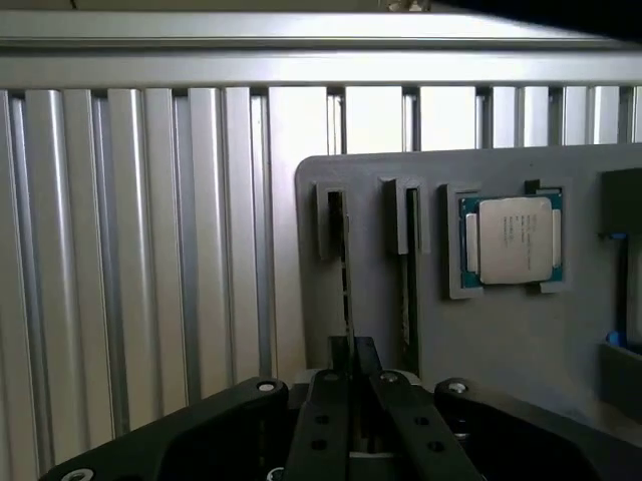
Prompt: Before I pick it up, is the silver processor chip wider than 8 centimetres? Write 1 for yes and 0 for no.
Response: 0

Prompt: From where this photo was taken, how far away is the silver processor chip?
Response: approximately 19.1 centimetres

